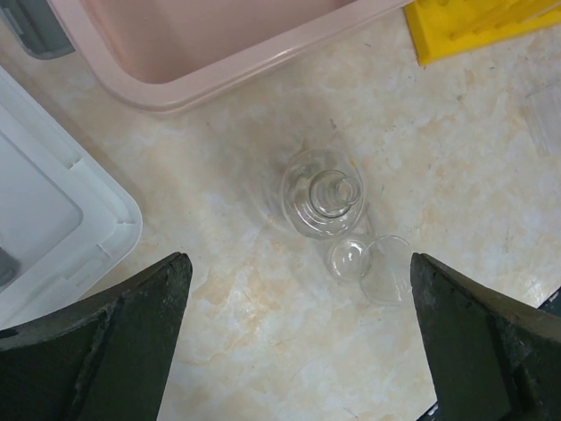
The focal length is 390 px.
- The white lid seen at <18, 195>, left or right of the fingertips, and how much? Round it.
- 21 centimeters to the left
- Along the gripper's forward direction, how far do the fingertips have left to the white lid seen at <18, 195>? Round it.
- 12 centimeters
